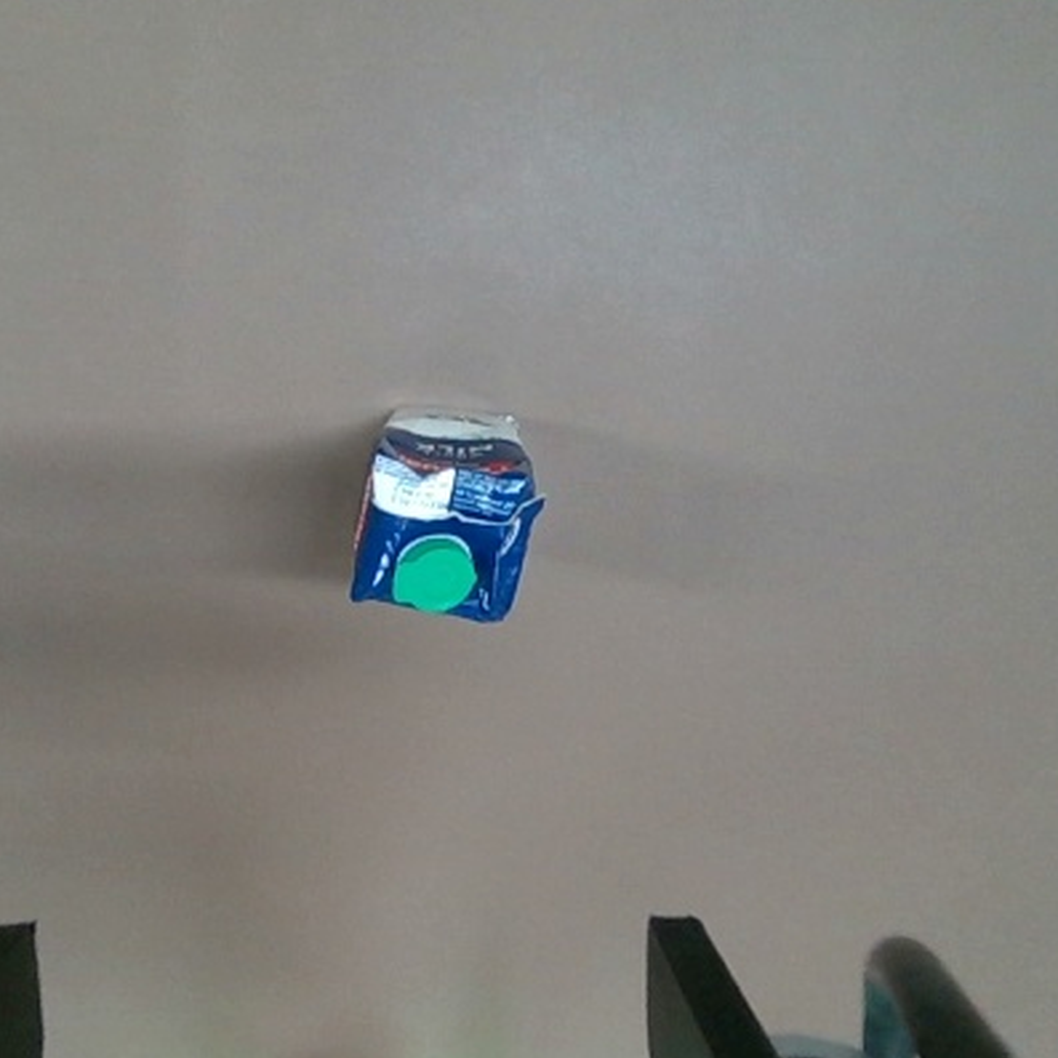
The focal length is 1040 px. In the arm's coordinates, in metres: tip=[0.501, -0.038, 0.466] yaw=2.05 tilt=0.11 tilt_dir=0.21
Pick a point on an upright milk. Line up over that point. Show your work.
Upright milk: at (446, 518)
Where the gripper would land: (398, 562)
Gap right in the image ≈ 0.020 m
Gap up in the image ≈ 0.018 m
Image right, in the arm's axes = (cos(yaw), sin(yaw)) = (cos(2.05), sin(2.05)) = (-0.461, 0.887)
Image up, in the arm's axes = (-sin(yaw), cos(yaw)) = (-0.887, -0.461)
Move = gap right * image right + gap up * image up = 0.020 * (-0.461, 0.887) + 0.018 * (-0.887, -0.461) = (-0.025, 0.009) m
New position = tip + move = (0.501, -0.038) + (-0.025, 0.009) = (0.476, -0.029) m
Distance to move = sqrt((-0.025)^2 + 0.009^2) = 0.027 m
Lined up already (within 0.02 m)? 0.027 >= 0.02, so no
